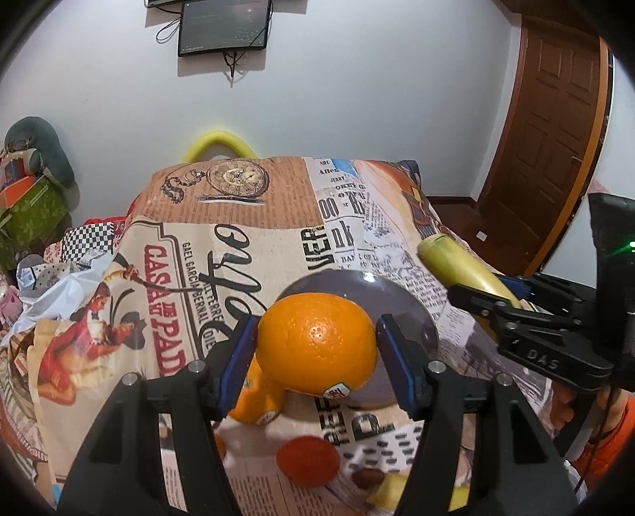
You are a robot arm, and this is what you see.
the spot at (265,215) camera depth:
43 centimetres.
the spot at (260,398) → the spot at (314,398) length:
6 centimetres.
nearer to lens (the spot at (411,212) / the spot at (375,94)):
The spot at (411,212).
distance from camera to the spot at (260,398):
17 centimetres.
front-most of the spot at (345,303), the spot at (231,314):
The spot at (345,303).
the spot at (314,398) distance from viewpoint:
21 centimetres.
